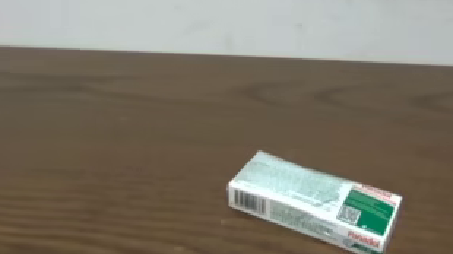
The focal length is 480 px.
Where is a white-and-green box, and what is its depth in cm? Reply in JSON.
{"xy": [320, 205], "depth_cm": 33.2}
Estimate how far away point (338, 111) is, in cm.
50.4
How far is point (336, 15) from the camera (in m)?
0.572
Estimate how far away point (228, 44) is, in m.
0.599
